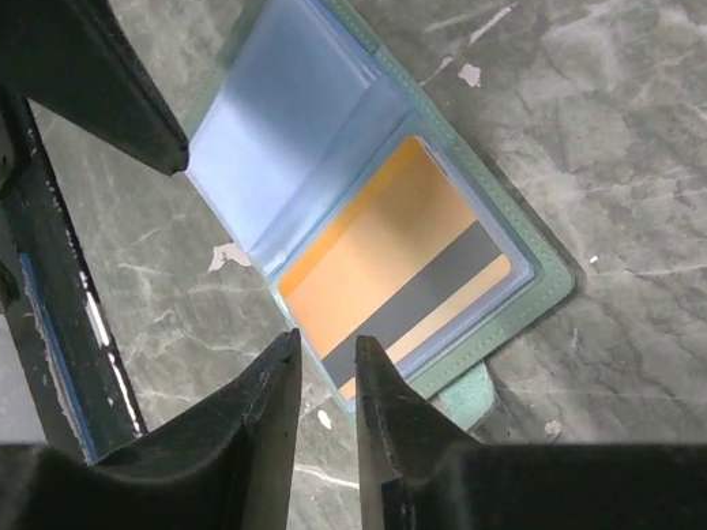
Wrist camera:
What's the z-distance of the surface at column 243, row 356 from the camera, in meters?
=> Somewhere near 0.268 meters.
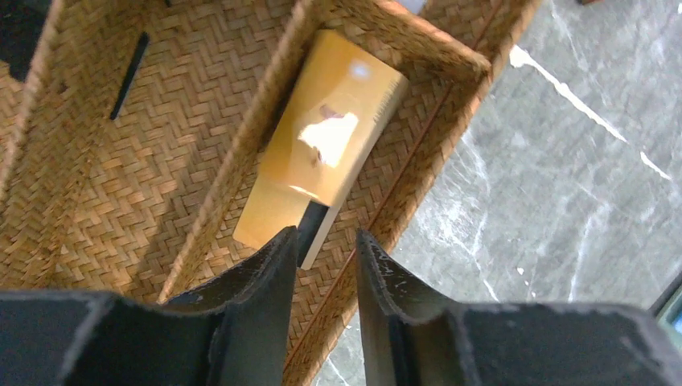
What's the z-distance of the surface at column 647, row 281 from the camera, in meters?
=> Somewhere near 0.232 meters.
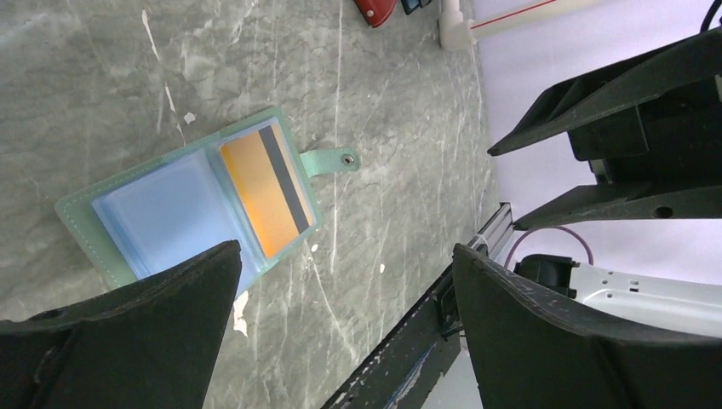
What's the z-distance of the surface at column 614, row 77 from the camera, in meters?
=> Somewhere near 0.221 meters.
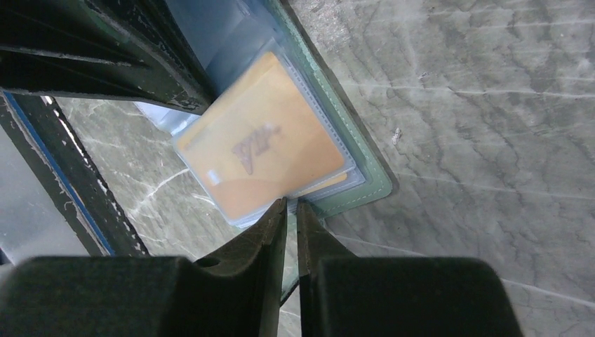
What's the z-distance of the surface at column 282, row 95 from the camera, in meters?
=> Somewhere near 0.129 meters.
